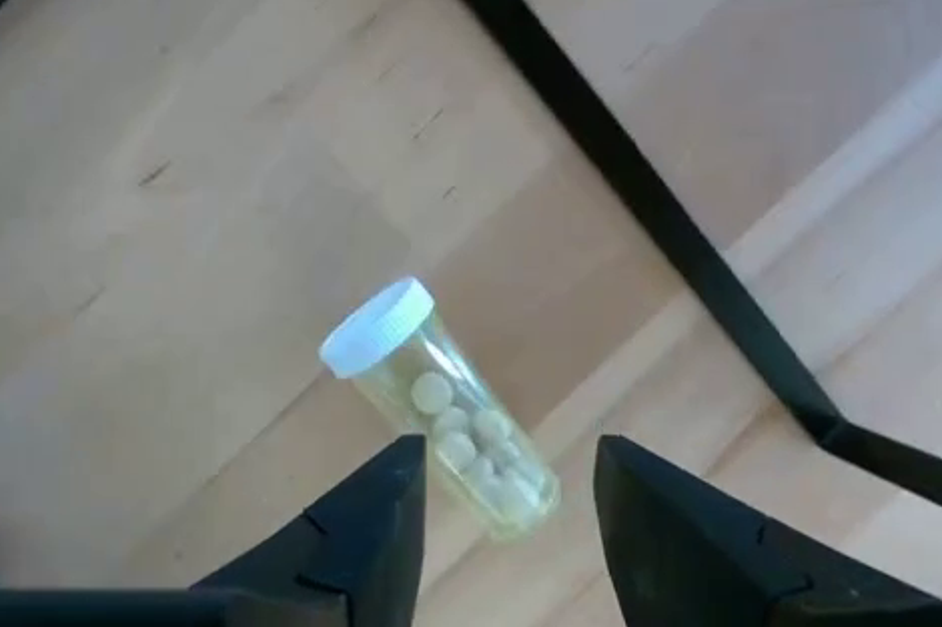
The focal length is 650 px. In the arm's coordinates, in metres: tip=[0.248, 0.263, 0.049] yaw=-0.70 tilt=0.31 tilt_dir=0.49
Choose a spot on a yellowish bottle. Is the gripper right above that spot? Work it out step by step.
Yellowish bottle: pixel (441, 411)
Where the gripper would land: (473, 433)
Gap right in the image ≈ -0.007 m
Gap up in the image ≈ 0.006 m
Image right, in the arm's axes = (cos(yaw), sin(yaw)) = (cos(-0.70), sin(-0.70)) = (0.765, -0.644)
Image up, in the arm's axes = (-sin(yaw), cos(yaw)) = (0.644, 0.765)
Move = gap right × image right + gap up × image up = -0.007 × (0.765, -0.644) + 0.006 × (0.644, 0.765) = (-0.001, 0.009) m
Goal = tip + move = (0.248, 0.263) + (-0.001, 0.009) = (0.247, 0.272) m
Distance to move = √((-0.001)² + 0.009²) = 0.009 m
Lined up (within 0.02 m)? 0.009 < 0.02, so yes
